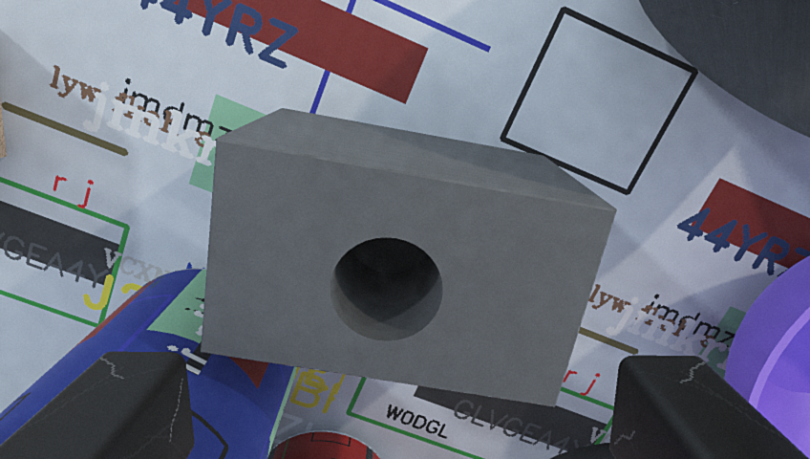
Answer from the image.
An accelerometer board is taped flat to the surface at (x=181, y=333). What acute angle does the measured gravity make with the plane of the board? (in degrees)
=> 0
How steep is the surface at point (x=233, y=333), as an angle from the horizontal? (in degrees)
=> 0
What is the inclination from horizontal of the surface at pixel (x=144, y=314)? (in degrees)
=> 90
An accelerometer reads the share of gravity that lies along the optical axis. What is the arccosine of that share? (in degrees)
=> 18
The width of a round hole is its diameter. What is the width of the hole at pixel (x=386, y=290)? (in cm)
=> 2.6
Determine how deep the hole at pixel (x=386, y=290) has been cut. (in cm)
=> 4.1
